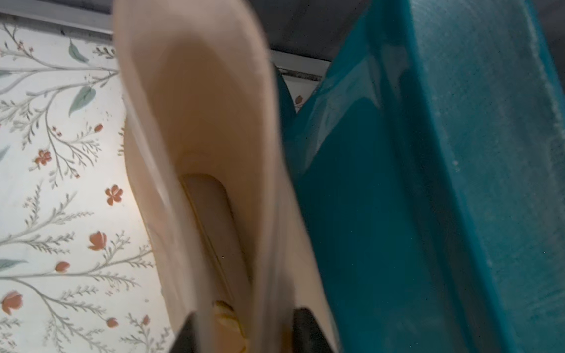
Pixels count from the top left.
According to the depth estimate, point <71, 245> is 27.7 cm from the camera.
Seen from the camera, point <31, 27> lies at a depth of 29.1 cm.
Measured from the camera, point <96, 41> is 31.1 cm away.
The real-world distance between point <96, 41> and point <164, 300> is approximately 24.6 cm.
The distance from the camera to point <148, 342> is 28.8 cm.
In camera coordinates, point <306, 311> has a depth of 9.6 cm.
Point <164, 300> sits 29.3 cm from the camera.
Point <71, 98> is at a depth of 29.4 cm.
